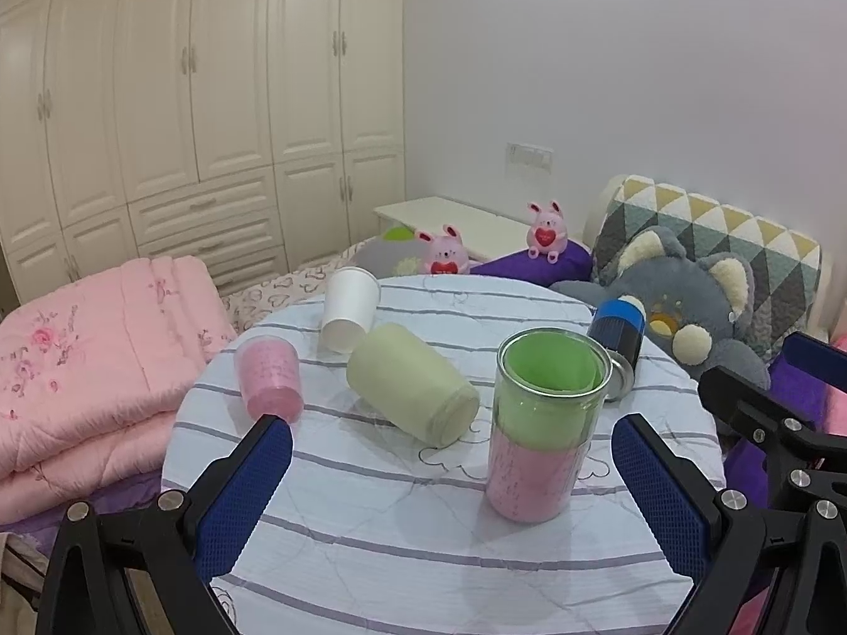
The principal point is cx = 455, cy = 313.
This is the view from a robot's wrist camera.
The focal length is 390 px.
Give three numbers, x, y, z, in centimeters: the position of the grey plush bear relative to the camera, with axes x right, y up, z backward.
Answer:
(55.0, -0.4, -76.2)
